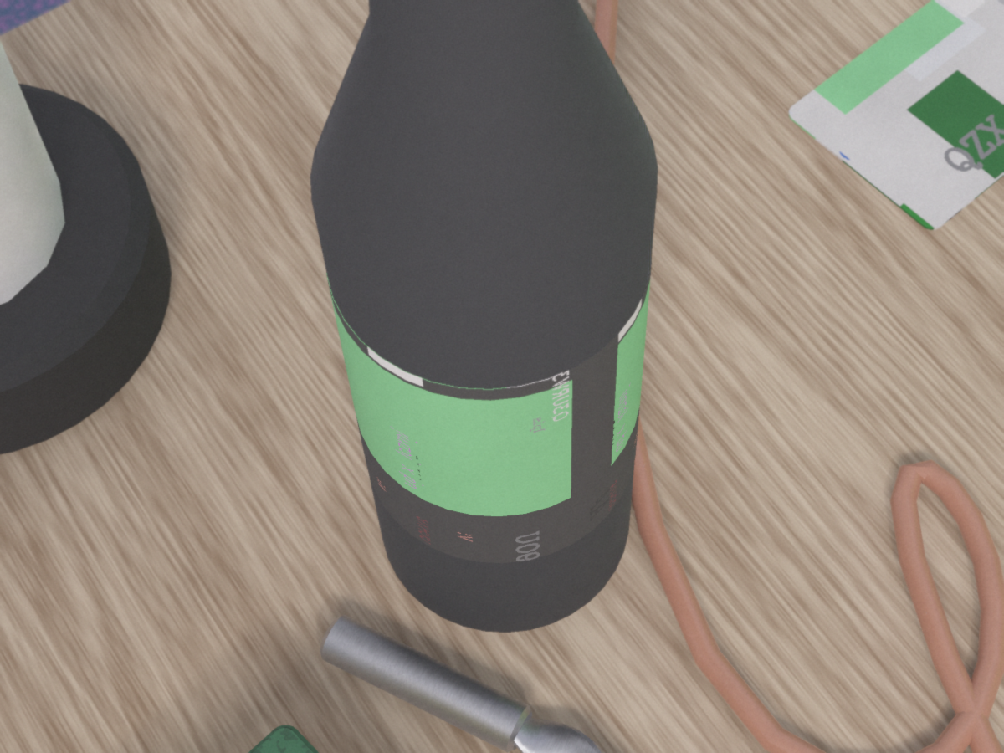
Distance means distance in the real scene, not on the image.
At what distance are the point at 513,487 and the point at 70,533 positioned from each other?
0.135m

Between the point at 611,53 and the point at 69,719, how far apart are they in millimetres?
229

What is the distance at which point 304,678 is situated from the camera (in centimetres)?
40.0

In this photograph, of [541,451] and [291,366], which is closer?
[541,451]

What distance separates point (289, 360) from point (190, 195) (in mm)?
60

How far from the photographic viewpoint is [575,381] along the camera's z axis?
1.020 ft

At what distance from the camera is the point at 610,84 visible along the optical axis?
0.278m

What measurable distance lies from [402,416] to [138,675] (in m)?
0.119

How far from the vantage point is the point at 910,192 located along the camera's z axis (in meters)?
0.463

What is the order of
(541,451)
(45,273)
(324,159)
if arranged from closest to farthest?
(324,159) < (541,451) < (45,273)

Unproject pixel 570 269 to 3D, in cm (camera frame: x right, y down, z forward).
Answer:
(1.1, -1.7, 28.3)

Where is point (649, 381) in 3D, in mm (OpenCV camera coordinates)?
(37, 1, 437)

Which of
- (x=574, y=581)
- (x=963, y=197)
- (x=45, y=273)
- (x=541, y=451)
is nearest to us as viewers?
(x=541, y=451)

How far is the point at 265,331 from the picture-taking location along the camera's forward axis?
0.447m

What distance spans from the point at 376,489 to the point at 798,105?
179 millimetres

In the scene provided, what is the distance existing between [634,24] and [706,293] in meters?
0.092

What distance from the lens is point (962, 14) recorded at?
0.493 metres

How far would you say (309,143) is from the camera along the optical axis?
1.566 feet

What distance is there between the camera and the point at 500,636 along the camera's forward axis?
40.4 cm

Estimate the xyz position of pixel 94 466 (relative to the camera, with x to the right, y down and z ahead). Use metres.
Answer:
(-0.101, 0.022, 0.429)

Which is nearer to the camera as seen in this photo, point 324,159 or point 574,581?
point 324,159

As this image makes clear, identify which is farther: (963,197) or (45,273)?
(963,197)

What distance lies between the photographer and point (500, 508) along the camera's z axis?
1.137 feet
